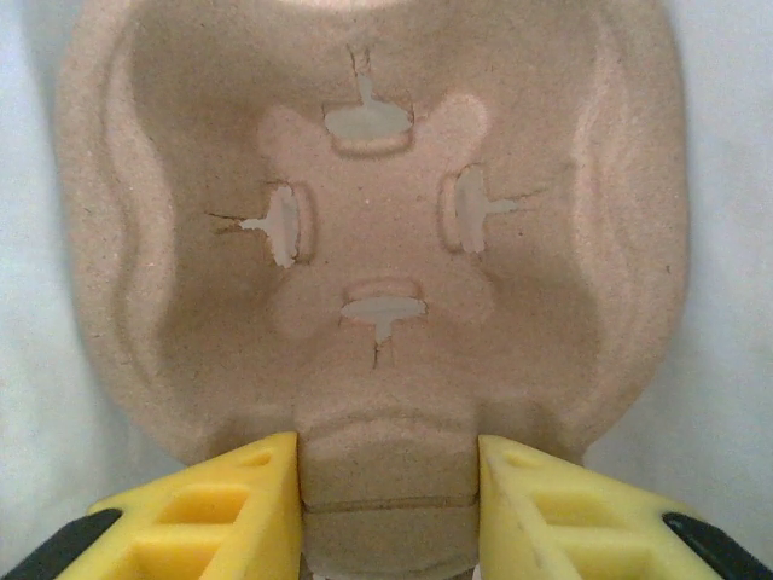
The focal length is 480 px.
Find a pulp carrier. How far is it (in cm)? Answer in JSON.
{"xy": [387, 243], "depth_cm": 12.3}
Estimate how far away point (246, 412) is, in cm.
9.2
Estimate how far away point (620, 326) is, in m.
0.09
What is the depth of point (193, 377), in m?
0.09
